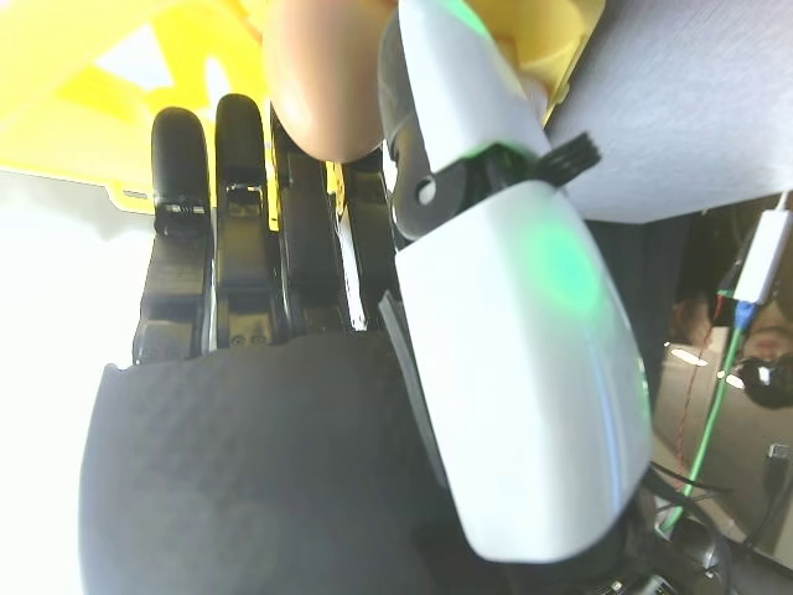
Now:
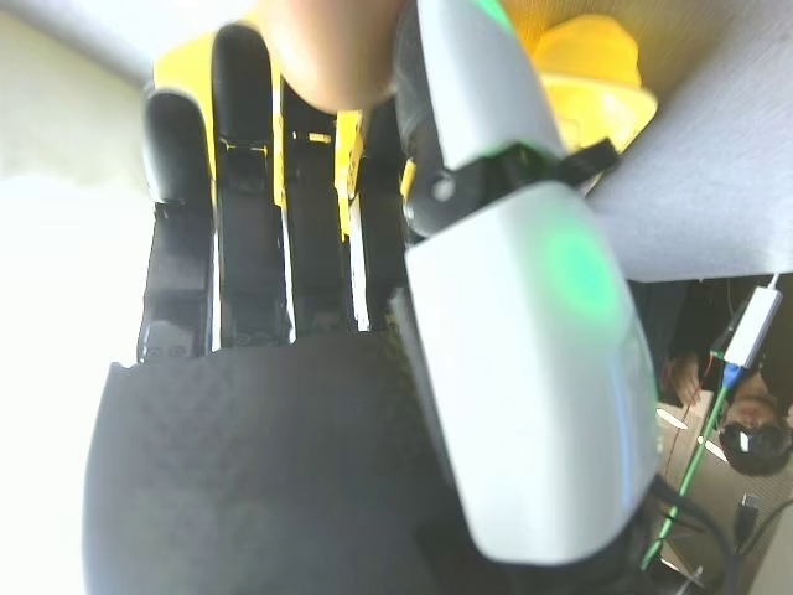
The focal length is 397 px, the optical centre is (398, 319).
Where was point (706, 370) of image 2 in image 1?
[716, 310]
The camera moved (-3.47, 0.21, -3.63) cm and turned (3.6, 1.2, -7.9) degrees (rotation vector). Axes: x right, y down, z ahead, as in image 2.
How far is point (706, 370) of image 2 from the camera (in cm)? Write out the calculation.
In image 1: (716, 310)
Lens distortion: too large to triangulate
Depth ≈ 90.9 cm
